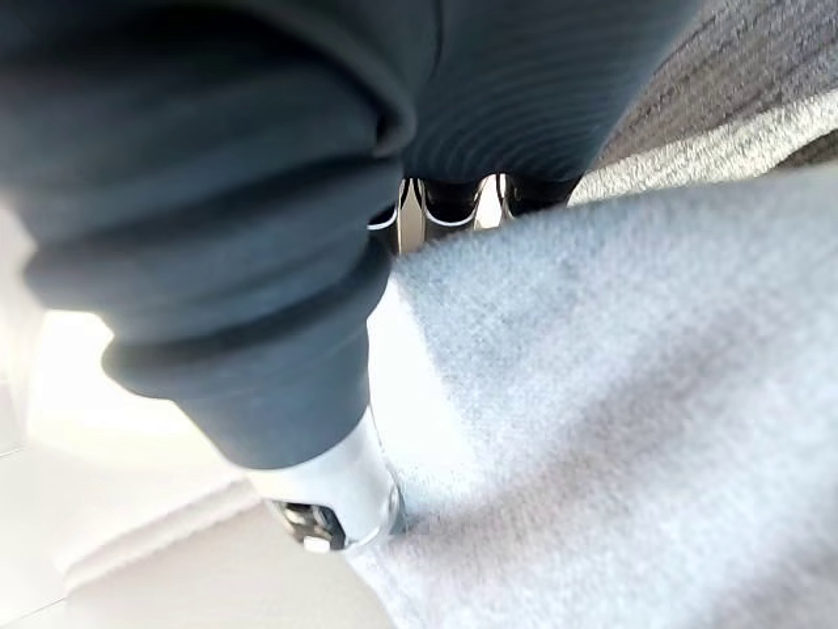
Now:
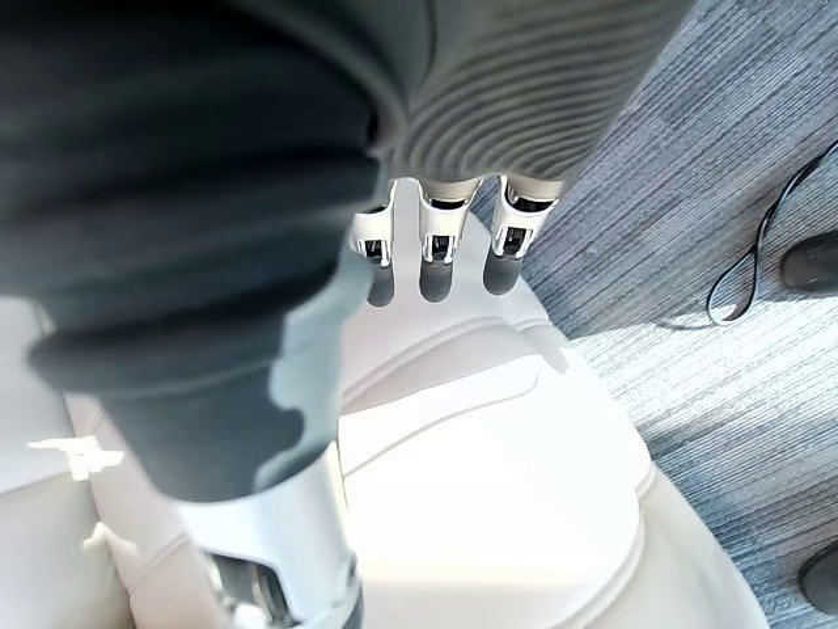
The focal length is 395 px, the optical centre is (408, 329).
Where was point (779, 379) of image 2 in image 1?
out of view
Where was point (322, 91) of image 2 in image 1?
on the gripper
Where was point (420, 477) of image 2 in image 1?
out of view
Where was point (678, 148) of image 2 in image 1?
out of view
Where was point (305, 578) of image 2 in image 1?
on the gripper
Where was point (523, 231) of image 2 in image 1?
moved
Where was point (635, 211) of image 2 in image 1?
out of view
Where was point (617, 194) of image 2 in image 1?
out of view
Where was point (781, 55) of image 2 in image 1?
out of view
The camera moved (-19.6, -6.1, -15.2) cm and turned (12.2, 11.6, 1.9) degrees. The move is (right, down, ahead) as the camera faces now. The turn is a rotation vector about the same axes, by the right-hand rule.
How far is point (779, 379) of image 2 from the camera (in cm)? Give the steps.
Match in image 1: out of view, so can't triangulate
Estimated depth ≈ 45.5 cm
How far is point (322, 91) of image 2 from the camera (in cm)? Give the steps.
Match in image 1: it moves with the camera, so can't triangulate
Estimated depth ≈ 4.4 cm
